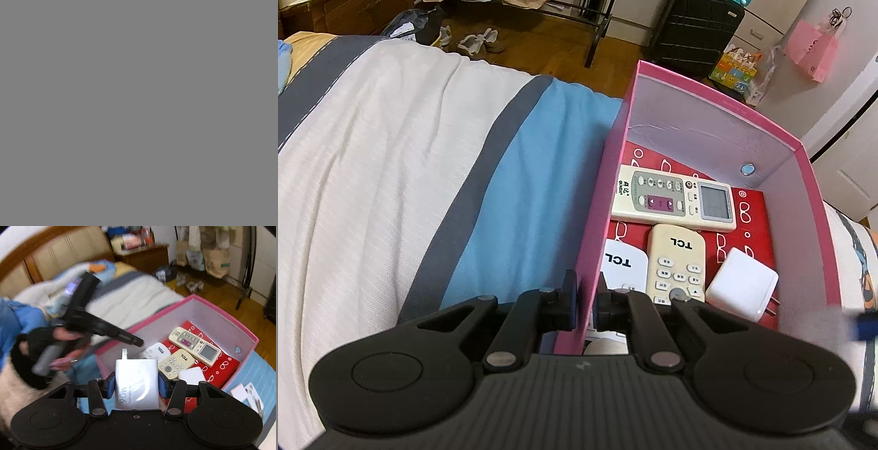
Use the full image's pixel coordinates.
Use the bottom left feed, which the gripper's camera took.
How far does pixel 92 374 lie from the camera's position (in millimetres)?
316

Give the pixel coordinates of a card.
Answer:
(253, 397)

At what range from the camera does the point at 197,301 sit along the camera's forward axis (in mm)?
300

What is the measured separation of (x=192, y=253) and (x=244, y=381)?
1402 mm

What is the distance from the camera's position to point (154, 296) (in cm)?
50.3

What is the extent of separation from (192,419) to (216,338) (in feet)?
1.035

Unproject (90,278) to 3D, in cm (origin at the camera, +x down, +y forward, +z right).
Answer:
(-10.2, 17.0, -7.0)

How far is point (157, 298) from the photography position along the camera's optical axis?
0.494m

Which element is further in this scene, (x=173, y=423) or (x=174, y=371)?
(x=174, y=371)

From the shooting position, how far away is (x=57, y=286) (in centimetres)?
66.6

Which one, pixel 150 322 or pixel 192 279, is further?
pixel 192 279

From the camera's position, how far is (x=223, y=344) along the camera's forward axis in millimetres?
282

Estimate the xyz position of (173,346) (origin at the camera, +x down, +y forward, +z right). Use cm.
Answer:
(0.2, 32.7, 9.5)

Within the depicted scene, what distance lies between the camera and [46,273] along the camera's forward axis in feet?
2.424

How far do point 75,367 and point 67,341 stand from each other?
0.603ft

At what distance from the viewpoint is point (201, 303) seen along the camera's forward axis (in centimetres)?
28.9

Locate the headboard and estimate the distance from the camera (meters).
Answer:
(52, 260), 0.701 meters

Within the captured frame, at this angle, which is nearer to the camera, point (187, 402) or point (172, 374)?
point (187, 402)

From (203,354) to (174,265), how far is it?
5.414 ft
